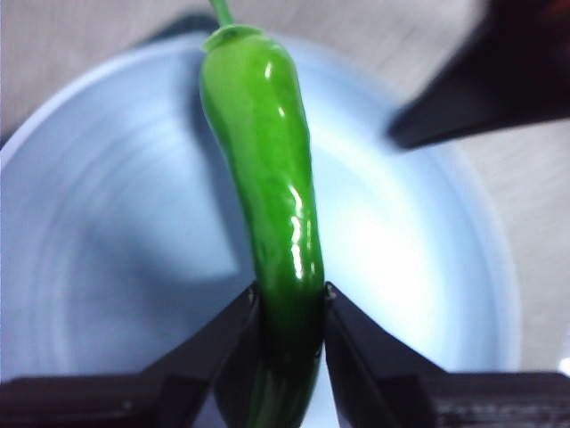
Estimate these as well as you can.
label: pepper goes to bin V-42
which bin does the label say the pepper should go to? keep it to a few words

bin V-42

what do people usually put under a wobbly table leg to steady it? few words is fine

a folded piece of paper

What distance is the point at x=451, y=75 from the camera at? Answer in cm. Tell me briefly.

15.2 centimetres, roughly.

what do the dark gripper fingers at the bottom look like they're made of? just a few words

black plastic or rubber

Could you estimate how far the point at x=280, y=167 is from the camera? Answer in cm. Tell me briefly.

About 13.7 centimetres from the camera.

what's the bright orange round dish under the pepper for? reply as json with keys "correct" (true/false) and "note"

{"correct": false, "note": "the round dish isn't orange, it's pale blue"}

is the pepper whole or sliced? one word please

whole

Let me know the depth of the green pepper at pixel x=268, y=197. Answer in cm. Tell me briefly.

Around 13.5 centimetres.

